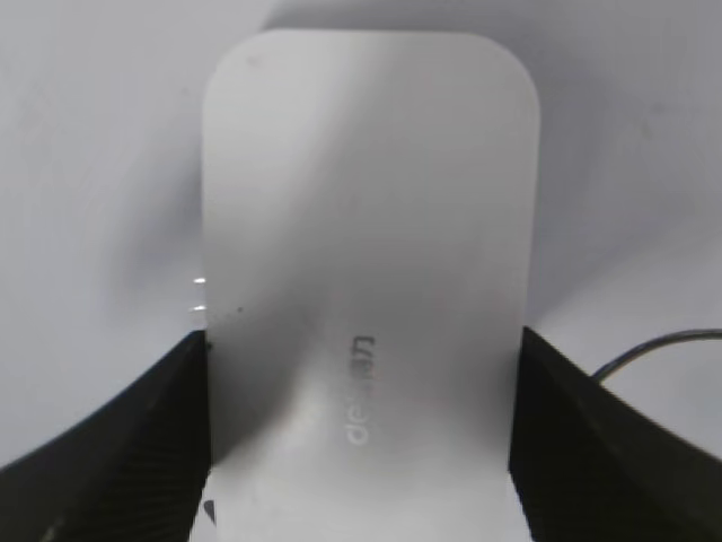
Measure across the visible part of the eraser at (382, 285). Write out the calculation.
Real span: about 6.1 cm
Endpoints: (205, 285), (526, 285)
Apparent span = 526 - 205 = 321 px
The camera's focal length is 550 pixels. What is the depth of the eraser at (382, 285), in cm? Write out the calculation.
Depth = focal length * real span / apparent span = 550 * 6.1 / 321 = 10.5 cm
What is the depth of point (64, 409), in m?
0.158
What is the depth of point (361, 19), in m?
0.135
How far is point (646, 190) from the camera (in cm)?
14.8
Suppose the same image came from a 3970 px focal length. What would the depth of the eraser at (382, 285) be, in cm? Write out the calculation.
Depth = focal length * real span / apparent span = 3970 * 6.1 / 321 = 75.4 cm
